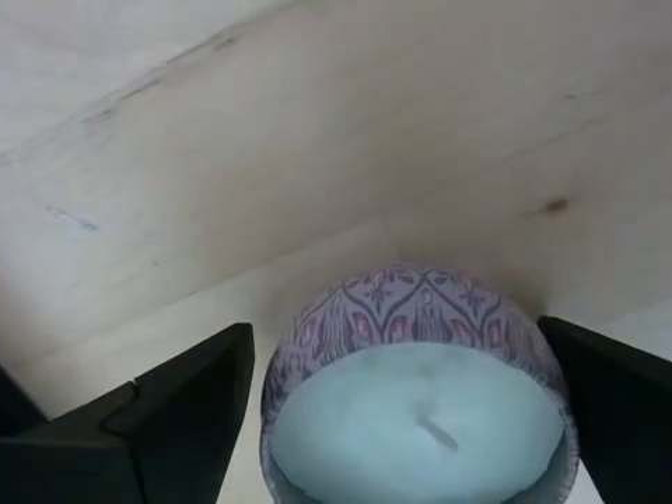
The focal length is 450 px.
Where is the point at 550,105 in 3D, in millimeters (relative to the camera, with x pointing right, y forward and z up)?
(44, 91, 30)

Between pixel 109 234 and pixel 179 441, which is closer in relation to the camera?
pixel 179 441

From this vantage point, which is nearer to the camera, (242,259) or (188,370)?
(188,370)

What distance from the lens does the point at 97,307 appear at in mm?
121

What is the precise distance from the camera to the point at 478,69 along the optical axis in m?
0.089

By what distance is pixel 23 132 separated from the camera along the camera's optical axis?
10.2cm

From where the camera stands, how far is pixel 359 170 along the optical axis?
0.328ft

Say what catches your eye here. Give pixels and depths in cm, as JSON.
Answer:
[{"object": "patterned candle jar", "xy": [416, 384], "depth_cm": 8.3}]

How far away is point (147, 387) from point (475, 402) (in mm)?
58

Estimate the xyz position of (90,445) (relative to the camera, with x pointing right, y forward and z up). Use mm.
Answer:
(-29, 53, -23)

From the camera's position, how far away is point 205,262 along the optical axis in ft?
0.370

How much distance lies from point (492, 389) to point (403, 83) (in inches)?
2.45

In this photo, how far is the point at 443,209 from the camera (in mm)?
102

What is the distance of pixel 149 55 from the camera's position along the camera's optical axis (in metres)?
0.093

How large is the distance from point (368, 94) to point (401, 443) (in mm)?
70

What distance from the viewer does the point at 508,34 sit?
86 mm

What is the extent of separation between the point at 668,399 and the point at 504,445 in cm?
3.2
